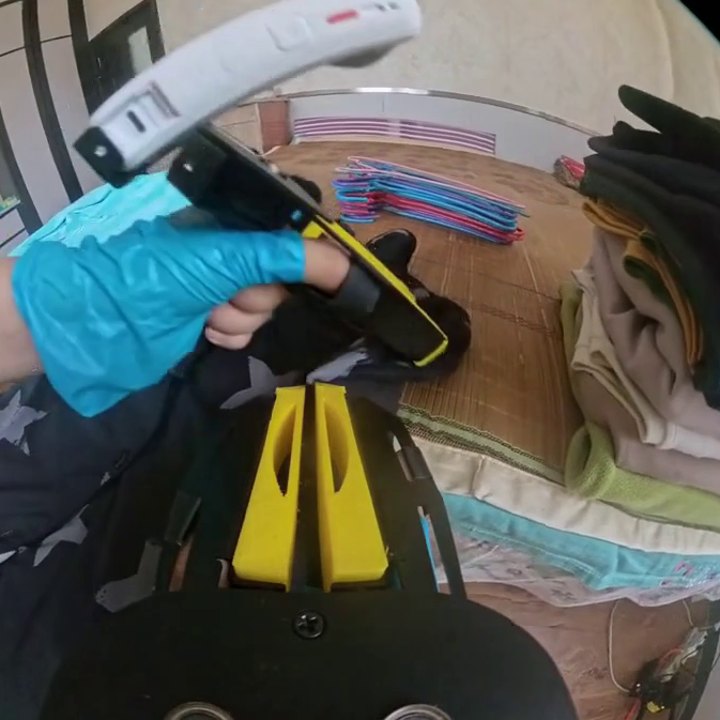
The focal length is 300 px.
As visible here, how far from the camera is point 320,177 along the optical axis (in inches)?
34.81

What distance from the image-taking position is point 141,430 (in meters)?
0.20

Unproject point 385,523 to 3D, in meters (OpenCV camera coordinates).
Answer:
(0.007, 0.039, 0.066)

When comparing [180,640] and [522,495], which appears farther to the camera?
[522,495]

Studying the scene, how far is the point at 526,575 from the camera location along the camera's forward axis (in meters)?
0.27

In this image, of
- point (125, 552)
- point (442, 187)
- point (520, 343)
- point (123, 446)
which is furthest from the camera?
point (442, 187)

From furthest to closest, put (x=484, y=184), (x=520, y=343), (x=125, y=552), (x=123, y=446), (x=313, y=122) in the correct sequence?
(x=313, y=122) → (x=484, y=184) → (x=520, y=343) → (x=123, y=446) → (x=125, y=552)

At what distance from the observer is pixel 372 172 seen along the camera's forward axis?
52.4 centimetres

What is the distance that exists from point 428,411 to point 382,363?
0.06m

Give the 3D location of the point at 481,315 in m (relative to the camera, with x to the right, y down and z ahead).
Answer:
(0.152, -0.057, 0.359)

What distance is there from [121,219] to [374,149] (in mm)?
1470

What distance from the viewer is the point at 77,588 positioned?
99 millimetres

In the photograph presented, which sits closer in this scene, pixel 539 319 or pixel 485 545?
pixel 485 545

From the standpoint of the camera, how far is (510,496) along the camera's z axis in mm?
208

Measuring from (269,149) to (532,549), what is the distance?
2.22 meters

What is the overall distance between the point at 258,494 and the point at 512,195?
3.800 feet

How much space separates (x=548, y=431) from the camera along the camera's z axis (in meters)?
0.25

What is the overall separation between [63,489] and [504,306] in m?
0.52

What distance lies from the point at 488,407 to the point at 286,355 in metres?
0.19

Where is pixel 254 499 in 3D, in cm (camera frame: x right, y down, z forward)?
(-2.6, 3.4, 6.6)

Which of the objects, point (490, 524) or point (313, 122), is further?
point (313, 122)

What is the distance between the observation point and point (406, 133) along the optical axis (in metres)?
1.66

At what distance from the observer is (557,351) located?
1.066 feet
